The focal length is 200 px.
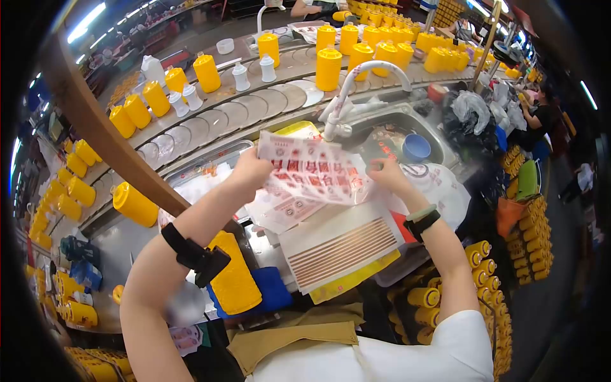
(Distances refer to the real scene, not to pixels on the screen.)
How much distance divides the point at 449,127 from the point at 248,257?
0.860m

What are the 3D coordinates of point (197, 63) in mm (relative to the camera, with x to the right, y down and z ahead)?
(-455, -484, 572)

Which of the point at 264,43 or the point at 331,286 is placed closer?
the point at 331,286

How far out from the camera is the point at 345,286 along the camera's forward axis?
403 mm

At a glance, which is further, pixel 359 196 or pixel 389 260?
pixel 359 196

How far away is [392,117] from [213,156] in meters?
0.681

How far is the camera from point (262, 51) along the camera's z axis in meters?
0.696

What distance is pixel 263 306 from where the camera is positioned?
0.329m

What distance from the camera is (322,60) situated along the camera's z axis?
0.605m

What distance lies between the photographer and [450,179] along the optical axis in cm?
55.1

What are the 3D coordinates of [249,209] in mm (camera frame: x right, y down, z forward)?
(-155, 62, 472)

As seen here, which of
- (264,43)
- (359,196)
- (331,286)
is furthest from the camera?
(264,43)

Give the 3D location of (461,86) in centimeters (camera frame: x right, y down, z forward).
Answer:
(90.9, -59.5, 81.2)

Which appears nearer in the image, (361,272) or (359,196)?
(361,272)

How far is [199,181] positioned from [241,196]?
1.163ft

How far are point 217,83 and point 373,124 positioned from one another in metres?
0.681

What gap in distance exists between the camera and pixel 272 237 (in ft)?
1.477

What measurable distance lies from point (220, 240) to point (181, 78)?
0.659 meters

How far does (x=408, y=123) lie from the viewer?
709 millimetres

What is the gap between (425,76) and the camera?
0.854m

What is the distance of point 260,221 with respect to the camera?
463 mm

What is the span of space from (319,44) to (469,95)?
2.397 feet

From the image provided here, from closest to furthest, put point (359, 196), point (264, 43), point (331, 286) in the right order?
1. point (331, 286)
2. point (359, 196)
3. point (264, 43)
